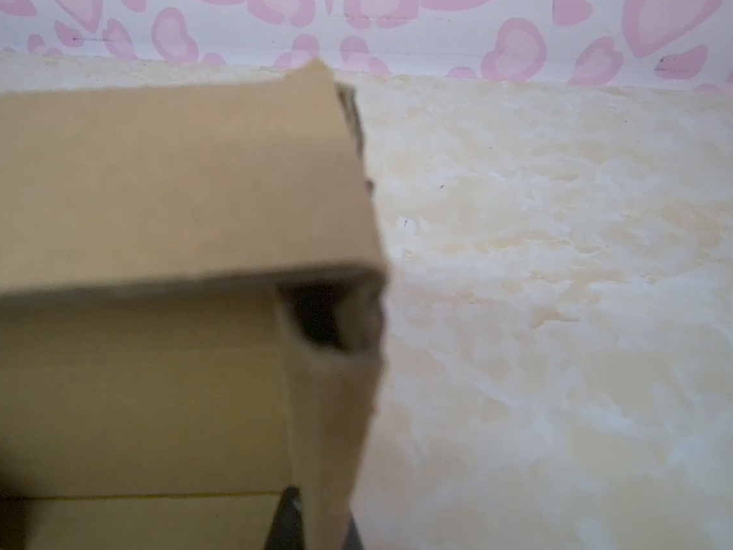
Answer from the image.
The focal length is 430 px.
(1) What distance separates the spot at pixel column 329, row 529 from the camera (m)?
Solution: 0.065 m.
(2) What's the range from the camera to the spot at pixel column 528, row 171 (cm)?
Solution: 34.5 cm.
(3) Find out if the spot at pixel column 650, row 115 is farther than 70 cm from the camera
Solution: No.
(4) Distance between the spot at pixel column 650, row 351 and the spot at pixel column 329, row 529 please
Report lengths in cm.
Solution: 23.4 cm.
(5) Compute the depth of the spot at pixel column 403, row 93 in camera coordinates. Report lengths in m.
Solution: 0.419 m.
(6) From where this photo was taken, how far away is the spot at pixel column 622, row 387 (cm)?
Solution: 23.1 cm.
